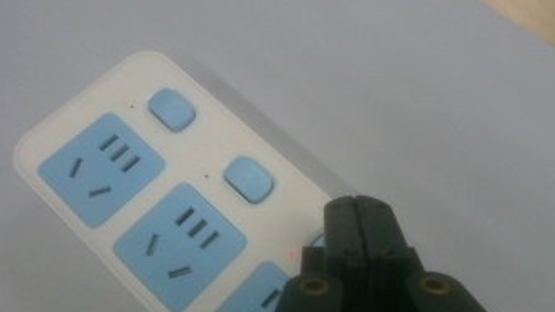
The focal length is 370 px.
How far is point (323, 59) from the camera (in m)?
0.188
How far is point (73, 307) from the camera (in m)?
0.146
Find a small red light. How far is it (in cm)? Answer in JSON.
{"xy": [290, 252], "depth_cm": 12.8}
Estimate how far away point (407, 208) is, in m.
0.167
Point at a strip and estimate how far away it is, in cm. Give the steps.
Pixel: (135, 209)
Endpoints: (108, 265), (247, 127)
Size in pixels = √((247 - 108)² + (265 - 127)²) = 196 px
True size ≈ 6.9 cm
Distance = focal length · true size / size in pixels = 370 · 6.9 / 196 = 13.0 cm
